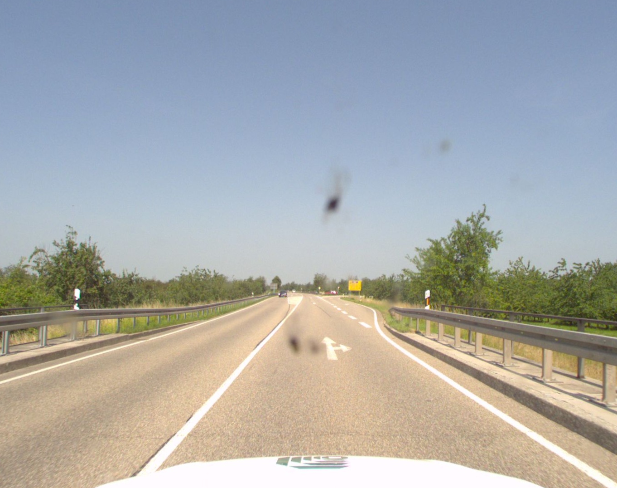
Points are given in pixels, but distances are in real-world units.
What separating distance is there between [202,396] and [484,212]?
2226 cm

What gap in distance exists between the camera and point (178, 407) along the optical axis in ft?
18.0

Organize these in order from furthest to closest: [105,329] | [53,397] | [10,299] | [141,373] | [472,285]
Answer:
1. [472,285]
2. [10,299]
3. [105,329]
4. [141,373]
5. [53,397]

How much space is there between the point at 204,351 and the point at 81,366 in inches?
109

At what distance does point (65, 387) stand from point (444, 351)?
7.22 meters

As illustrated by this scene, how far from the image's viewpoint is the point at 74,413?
206 inches

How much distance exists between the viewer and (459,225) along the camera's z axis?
2420 cm

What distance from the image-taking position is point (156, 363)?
28.7 ft

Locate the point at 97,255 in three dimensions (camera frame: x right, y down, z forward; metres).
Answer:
(-14.29, 0.79, 29.77)

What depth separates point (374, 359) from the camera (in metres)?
9.18

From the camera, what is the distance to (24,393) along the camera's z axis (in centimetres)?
639

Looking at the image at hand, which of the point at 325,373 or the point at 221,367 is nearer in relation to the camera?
the point at 325,373

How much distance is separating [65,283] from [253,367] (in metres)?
24.5

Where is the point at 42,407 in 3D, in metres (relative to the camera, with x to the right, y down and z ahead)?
(-3.51, 2.13, 5.59)

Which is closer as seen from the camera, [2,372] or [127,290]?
[2,372]

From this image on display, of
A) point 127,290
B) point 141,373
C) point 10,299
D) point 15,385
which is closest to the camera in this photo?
point 15,385

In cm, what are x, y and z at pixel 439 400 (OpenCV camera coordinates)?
(181, 213, 588)

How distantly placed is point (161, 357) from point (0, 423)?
15.5 feet

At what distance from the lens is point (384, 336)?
45.9 ft

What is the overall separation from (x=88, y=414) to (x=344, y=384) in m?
3.65

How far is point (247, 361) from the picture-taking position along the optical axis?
9.01 m

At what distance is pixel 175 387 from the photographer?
6.66 meters

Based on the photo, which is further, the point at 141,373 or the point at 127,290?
the point at 127,290
